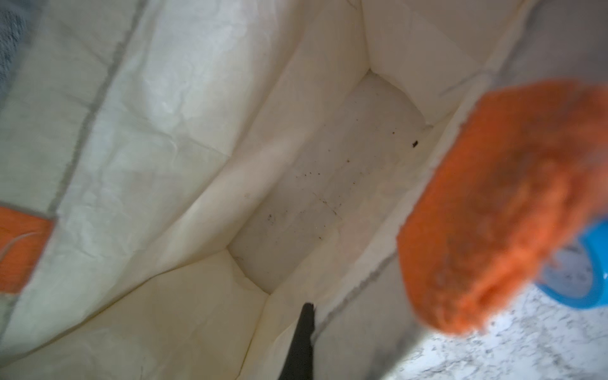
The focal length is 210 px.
Input: Tell me the depth offset from pixel [80, 207] to pixel [291, 150].
Output: Looks like 162 mm.
Input: Tell me the depth offset from pixel [192, 139] to pixel [296, 226].
Output: Looks like 173 mm.
Input: Tell me the depth offset from pixel [185, 233] to pixel [322, 187].
Output: Looks like 68 mm.
Input: Need depth of pixel [250, 203] from the camera.
Output: The camera is 280 mm from pixel [250, 203].
Input: Estimate the real-world distance between pixel [291, 150] and pixel [296, 226].
Output: It comes to 101 mm.
